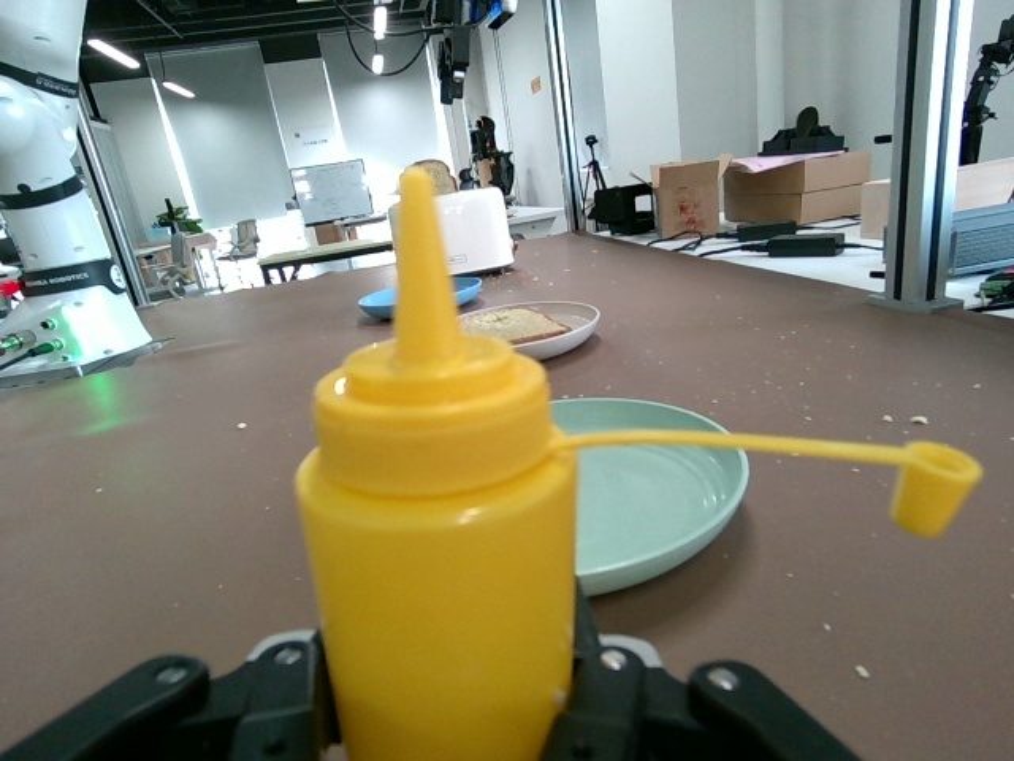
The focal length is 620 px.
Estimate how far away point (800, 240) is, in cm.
97.5
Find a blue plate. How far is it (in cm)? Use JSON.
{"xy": [377, 305], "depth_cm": 91.2}
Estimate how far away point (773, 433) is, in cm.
39.3
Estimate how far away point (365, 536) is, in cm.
8.5
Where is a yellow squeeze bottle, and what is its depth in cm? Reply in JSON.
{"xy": [438, 487], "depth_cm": 8.4}
